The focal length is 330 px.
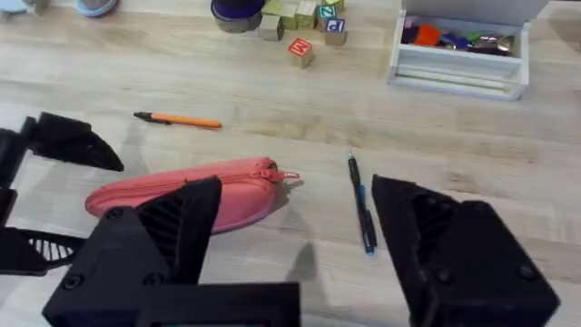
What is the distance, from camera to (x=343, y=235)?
16.82 inches

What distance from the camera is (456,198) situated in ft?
1.419

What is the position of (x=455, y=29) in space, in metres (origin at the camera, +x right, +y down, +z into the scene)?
(0.244, -0.197, 0.505)

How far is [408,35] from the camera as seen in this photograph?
0.509 meters

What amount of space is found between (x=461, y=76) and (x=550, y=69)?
0.133 m

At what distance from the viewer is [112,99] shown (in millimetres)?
557

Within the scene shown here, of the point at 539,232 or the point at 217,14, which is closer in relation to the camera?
the point at 539,232

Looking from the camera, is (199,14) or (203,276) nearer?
(203,276)

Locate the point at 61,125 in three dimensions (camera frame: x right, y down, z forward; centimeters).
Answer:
(-26.3, -3.8, 37.5)

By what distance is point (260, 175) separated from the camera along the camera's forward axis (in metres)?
0.391

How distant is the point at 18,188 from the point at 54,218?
0.087 meters

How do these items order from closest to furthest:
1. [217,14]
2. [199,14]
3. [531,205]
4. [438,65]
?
[531,205] → [438,65] → [217,14] → [199,14]

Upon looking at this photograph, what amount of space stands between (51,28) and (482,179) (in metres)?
0.800

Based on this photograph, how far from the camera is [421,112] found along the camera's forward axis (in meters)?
0.487

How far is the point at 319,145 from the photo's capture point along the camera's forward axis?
0.482 m

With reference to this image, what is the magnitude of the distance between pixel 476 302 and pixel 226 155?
1.396ft

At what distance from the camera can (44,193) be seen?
0.497m

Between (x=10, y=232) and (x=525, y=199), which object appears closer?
(x=10, y=232)

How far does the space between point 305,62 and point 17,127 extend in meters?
0.490

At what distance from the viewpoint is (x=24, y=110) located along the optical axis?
56.7 centimetres

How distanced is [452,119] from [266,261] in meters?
0.327

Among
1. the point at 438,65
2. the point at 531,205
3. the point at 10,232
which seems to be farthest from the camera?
the point at 438,65

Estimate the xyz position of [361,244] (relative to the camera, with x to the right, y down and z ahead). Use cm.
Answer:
(8.5, 10.9, 42.0)
